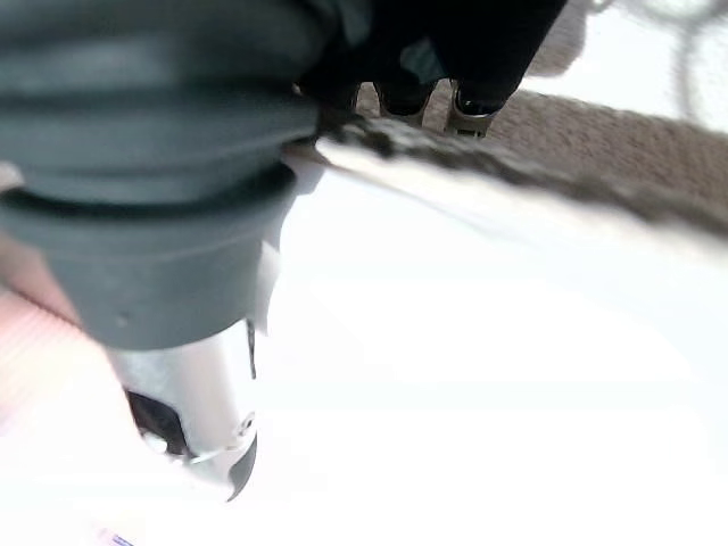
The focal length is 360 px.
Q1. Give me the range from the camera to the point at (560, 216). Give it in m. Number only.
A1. 0.125

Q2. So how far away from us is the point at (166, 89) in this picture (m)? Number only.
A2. 0.101

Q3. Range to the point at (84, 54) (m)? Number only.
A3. 0.095

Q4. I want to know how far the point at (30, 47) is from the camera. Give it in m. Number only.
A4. 0.094

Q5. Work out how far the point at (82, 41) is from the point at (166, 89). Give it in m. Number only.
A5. 0.022

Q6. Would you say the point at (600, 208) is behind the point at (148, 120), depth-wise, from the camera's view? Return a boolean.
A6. true

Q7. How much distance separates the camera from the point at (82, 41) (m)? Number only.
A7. 0.093

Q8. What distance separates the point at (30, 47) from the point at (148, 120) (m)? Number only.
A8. 0.033

